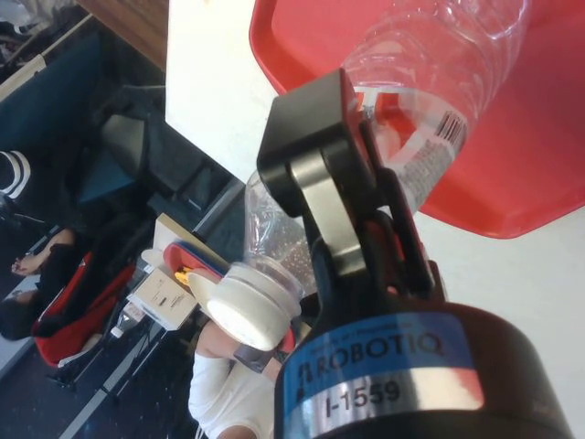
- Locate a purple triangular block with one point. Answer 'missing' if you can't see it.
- missing
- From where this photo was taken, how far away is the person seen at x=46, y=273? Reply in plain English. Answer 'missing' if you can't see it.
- Roughly 8.5 feet.
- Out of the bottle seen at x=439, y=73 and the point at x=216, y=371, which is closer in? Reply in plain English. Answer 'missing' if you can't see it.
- the bottle seen at x=439, y=73
